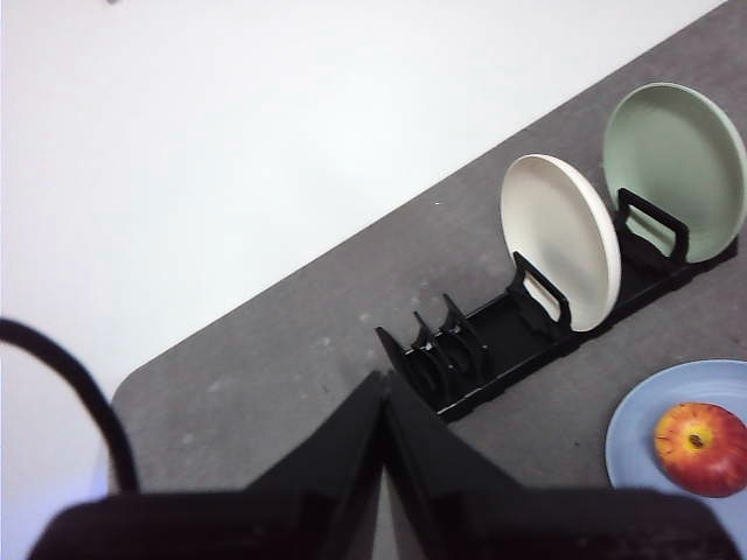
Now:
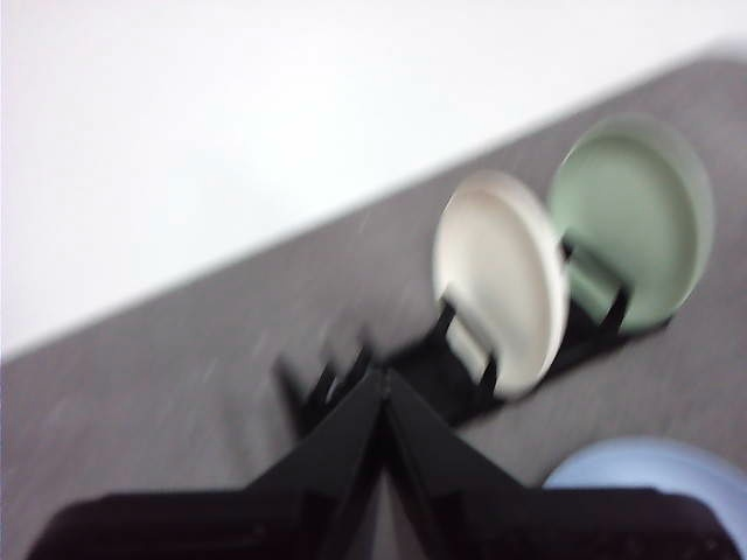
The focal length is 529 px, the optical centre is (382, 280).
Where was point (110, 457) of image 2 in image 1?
[255, 423]
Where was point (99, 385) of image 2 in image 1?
[237, 367]
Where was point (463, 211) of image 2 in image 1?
[522, 179]
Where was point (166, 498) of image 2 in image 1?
on the gripper
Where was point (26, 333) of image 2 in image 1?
[174, 332]
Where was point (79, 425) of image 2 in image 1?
[228, 400]
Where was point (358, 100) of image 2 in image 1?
[418, 90]
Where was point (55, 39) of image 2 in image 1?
[163, 90]
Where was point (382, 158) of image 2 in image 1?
[447, 138]
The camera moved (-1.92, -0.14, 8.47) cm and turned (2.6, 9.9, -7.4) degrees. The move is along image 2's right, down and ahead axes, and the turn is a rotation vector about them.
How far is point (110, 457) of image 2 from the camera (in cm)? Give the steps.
In image 1: (255, 423)
Lens distortion: small
Without the rotation = (255, 423) rotated by (-2.6, -9.9, 7.4) degrees = (130, 434)
Disparity in y = 434 - 457 = -23 px
Pixels from centre = 434 - 280 = 154 px
Depth = (focal length · move down - pixels from centre · move ahead) / disparity = (529 · (-0.14) - 154 · 8.47) / (-23) = (-74.06 - 1304.38) / (-23) = -1378.44 / (-23) = 59.9 cm
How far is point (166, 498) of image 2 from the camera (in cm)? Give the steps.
In image 1: it moves with the camera, so can't triangulate
Depth by eye ≈ 5.7 cm
